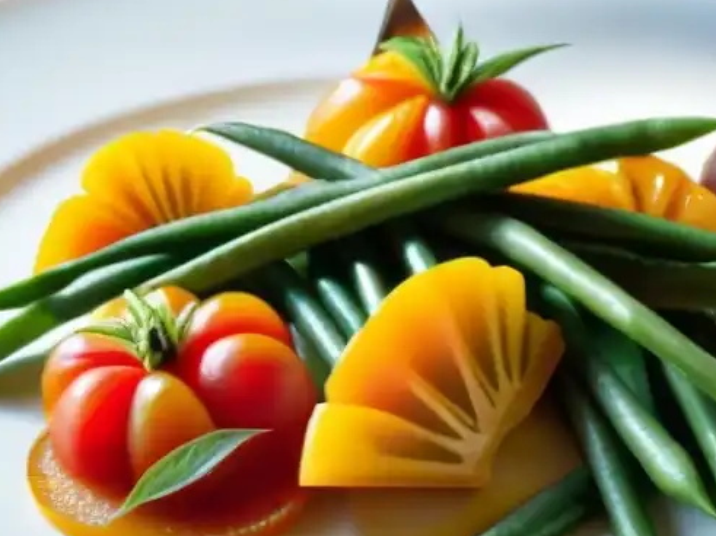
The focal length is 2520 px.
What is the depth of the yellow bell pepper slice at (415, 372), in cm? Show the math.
Endpoints: (505, 266), (358, 487)
Physical span ≈ 5.1 cm
Span in pixels = √((505 - 358)² + (487 - 266)²) = 265 px
Distance from the camera = focal length · physical span / span in pixels = 2520 · 5.1 / 265 = 48.5 cm
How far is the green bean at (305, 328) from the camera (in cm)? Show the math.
Endpoints: (261, 269), (332, 373)
Physical span ≈ 2.5 cm
Span in pixels = √((332 - 261)² + (373 - 269)²) = 126 px
Distance from the camera = focal length · physical span / span in pixels = 2520 · 2.5 / 126 = 50.0 cm
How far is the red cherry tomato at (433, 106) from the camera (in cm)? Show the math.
Endpoints: (316, 107), (558, 48)
Physical span ≈ 5.5 cm
Span in pixels = √((558 - 316)² + (107 - 48)²) = 249 px
Distance from the camera = focal length · physical span / span in pixels = 2520 · 5.5 / 249 = 55.7 cm
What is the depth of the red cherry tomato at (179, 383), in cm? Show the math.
Endpoints: (40, 391), (317, 391)
Physical span ≈ 5.3 cm
Span in pixels = 317 - 40 = 277 px
Distance from the camera = focal length · physical span / span in pixels = 2520 · 5.3 / 277 = 48.2 cm
